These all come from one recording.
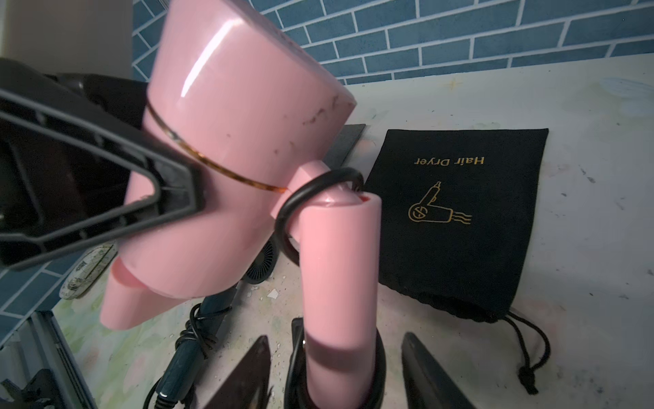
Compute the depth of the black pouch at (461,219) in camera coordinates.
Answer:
274mm
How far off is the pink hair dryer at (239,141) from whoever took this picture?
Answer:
68mm
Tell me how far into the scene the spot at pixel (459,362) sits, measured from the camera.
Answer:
213mm
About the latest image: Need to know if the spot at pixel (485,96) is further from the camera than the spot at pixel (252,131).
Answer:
yes
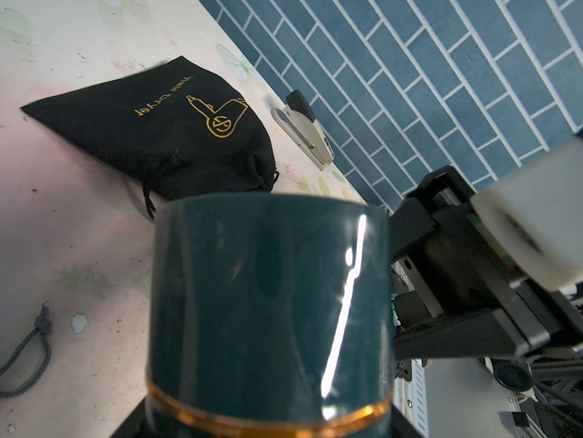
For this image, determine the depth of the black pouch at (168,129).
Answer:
223mm
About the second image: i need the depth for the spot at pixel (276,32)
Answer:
574mm
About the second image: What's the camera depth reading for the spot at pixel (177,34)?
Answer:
407mm
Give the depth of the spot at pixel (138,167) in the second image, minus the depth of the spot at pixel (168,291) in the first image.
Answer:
106mm
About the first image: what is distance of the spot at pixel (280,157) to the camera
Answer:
73mm
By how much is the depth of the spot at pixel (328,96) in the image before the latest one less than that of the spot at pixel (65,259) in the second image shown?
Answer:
98mm
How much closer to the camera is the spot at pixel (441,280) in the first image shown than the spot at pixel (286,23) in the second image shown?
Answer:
318mm
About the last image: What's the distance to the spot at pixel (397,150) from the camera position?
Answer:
627mm
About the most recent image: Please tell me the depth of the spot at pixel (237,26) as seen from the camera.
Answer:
585mm
